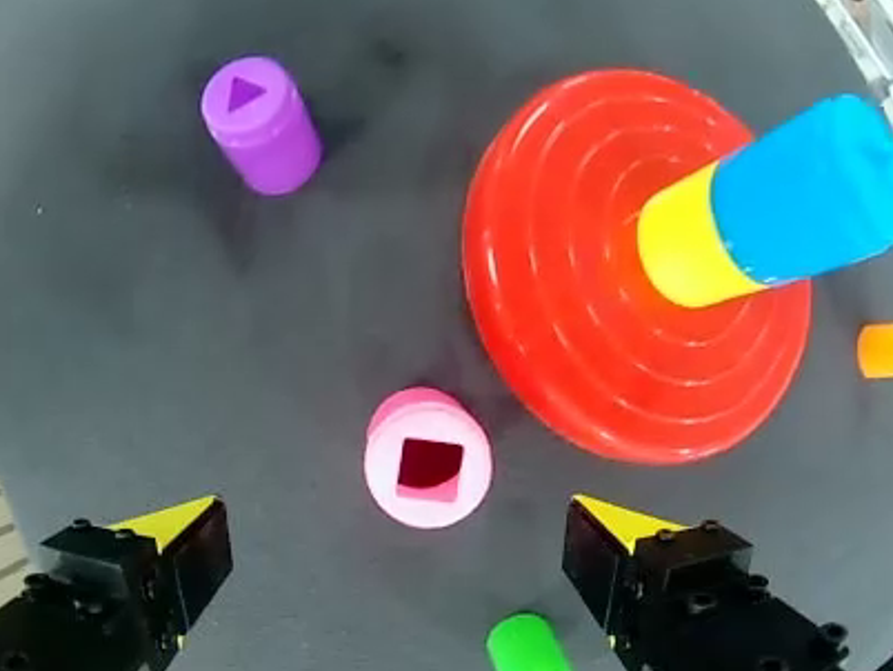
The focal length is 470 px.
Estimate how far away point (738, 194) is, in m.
0.100
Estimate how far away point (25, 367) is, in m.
0.172
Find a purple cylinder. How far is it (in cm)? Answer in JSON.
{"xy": [254, 112], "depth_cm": 12.9}
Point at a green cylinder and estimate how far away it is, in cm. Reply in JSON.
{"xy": [525, 654], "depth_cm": 14.5}
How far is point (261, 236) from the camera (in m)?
0.178
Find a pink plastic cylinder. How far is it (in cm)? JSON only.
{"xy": [427, 449], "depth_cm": 12.4}
